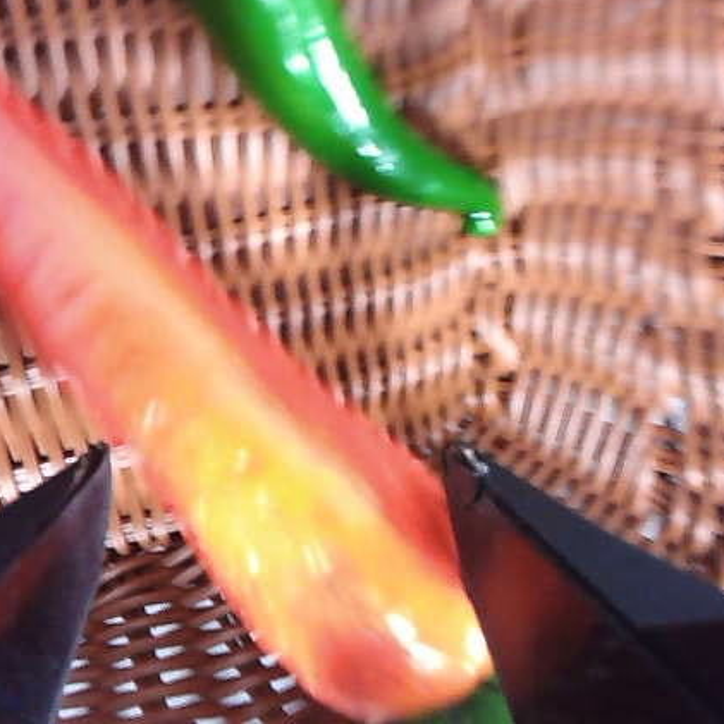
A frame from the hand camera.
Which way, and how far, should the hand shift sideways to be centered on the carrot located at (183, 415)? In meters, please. left: 0.016 meters
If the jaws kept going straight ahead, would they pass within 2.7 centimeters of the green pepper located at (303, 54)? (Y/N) N
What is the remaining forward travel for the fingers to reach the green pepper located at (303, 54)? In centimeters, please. about 4.3 centimeters
